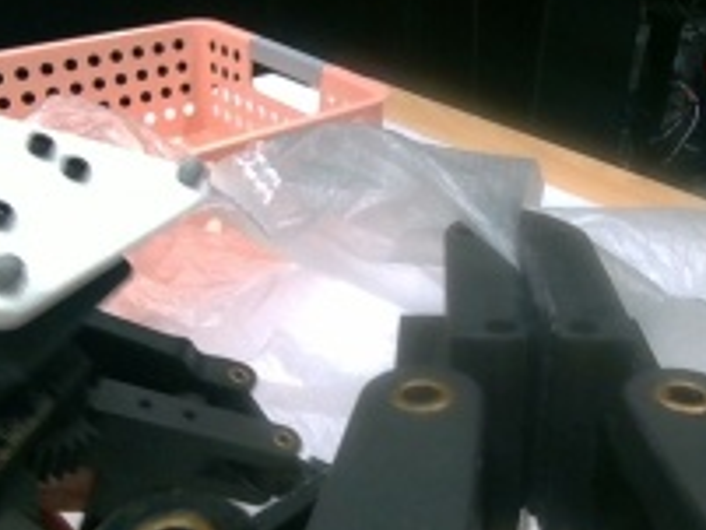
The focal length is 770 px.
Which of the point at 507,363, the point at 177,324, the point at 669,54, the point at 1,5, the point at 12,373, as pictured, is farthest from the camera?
the point at 669,54

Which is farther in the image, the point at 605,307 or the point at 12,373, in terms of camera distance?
the point at 12,373

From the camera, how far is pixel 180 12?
1.302 m

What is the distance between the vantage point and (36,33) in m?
1.127

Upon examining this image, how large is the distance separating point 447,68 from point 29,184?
4.980ft

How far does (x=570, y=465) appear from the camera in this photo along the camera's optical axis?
80mm

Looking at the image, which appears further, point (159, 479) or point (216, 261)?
point (216, 261)

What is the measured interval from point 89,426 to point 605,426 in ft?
0.436

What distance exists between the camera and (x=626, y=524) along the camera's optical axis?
7.2cm

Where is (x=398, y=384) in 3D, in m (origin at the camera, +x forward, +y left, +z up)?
(0.074, -0.005, -0.012)

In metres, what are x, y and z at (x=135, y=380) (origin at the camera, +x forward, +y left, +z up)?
(0.197, 0.053, -0.029)

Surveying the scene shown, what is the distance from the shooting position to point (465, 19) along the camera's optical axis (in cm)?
154.3

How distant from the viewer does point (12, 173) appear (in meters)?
0.138

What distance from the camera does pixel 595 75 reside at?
5.345 ft

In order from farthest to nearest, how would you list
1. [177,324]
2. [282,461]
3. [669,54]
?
[669,54], [177,324], [282,461]

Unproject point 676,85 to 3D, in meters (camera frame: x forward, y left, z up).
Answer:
(1.820, -0.810, 0.449)

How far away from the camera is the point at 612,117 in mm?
1701

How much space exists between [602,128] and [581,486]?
174.6cm

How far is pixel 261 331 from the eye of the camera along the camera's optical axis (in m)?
0.352

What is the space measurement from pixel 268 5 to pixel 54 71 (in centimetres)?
96.7

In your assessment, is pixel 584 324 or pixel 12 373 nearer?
pixel 584 324

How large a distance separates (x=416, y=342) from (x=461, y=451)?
0.025 meters

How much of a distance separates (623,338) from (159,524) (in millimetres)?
48
